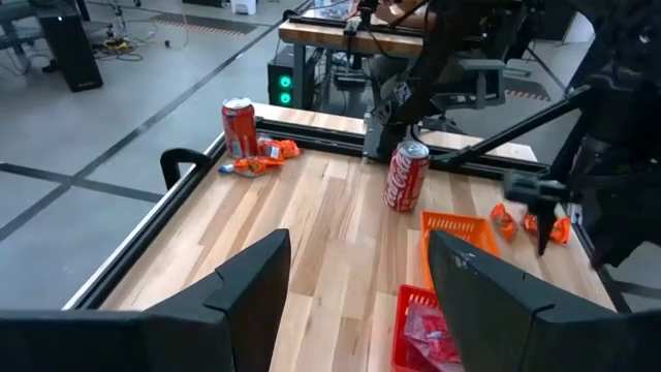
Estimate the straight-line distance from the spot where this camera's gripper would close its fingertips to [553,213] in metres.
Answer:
0.363

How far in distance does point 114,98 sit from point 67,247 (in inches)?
65.49

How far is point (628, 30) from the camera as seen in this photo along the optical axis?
0.293m

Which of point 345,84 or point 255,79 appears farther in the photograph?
point 255,79

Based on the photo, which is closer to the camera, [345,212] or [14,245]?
[345,212]

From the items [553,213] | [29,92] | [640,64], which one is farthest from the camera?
[29,92]

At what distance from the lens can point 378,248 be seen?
564 mm

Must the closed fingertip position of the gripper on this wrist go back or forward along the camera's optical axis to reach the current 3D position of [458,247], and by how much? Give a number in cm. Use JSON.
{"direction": "back", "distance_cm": 2.0}

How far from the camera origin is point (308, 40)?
165.5cm

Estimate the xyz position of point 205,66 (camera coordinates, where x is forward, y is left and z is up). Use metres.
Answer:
(3.407, 1.305, 1.250)

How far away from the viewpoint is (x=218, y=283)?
2.67 inches

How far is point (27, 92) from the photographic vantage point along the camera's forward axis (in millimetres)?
2717

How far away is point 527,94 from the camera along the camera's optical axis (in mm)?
3331

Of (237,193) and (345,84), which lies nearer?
(237,193)

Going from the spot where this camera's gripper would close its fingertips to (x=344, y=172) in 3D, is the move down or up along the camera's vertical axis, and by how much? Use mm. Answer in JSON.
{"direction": "up", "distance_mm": 55}

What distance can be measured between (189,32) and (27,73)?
182.7 cm

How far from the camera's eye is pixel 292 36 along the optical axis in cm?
165.5

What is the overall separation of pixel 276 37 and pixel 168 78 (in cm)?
171.1

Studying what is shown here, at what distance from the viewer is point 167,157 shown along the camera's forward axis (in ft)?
2.172

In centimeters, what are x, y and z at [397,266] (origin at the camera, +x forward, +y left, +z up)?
(53.7, -10.4, -12.4)

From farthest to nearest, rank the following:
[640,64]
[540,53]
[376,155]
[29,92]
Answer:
1. [540,53]
2. [29,92]
3. [376,155]
4. [640,64]

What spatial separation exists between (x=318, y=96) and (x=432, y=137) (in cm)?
184.6

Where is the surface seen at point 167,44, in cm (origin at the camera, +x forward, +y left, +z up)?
(382.8, 189.9, 165.8)

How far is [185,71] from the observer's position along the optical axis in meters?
3.256

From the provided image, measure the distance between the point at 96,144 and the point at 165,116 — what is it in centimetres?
52.6

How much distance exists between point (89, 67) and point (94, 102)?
1.202 feet

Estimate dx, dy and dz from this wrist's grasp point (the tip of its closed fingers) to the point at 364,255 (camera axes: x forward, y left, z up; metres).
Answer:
(0.440, -0.041, -0.090)
